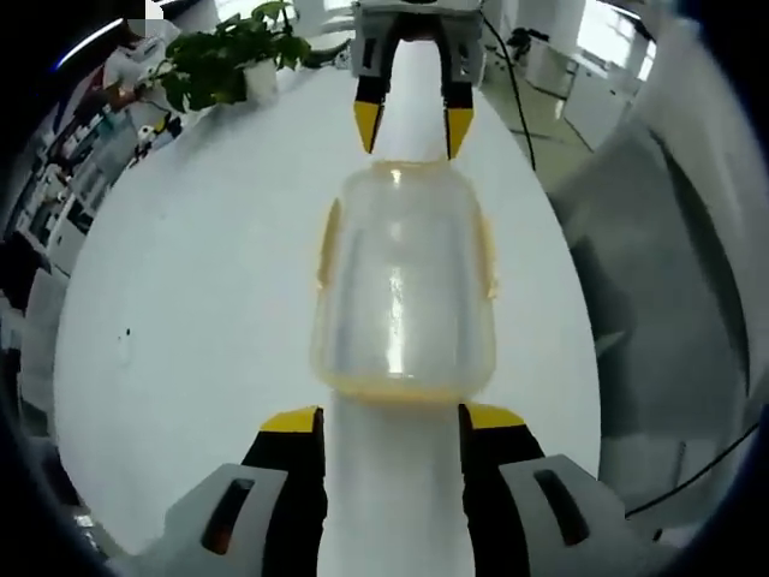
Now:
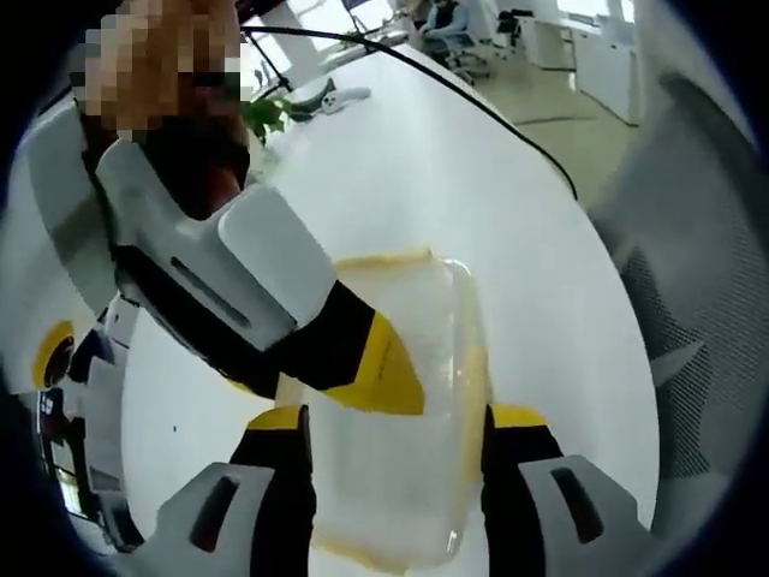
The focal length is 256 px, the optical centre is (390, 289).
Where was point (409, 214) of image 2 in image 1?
[415, 157]
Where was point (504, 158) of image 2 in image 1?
[492, 142]
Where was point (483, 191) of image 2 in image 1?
[474, 158]
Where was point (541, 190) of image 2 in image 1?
[516, 170]
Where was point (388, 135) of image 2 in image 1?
[400, 99]
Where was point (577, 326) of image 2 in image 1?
[533, 256]
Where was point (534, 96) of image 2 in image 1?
[518, 109]
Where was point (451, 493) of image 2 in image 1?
[443, 363]
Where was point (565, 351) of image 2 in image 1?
[524, 269]
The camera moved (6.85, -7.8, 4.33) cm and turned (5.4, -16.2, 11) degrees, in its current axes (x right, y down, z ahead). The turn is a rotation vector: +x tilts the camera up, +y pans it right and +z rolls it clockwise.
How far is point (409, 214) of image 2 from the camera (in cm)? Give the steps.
In image 1: (415, 157)
Lens distortion: too large to triangulate
Estimated depth: about 26.5 cm
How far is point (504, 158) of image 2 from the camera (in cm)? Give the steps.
In image 1: (492, 142)
Lens distortion: too large to triangulate
Estimated depth: about 25.8 cm
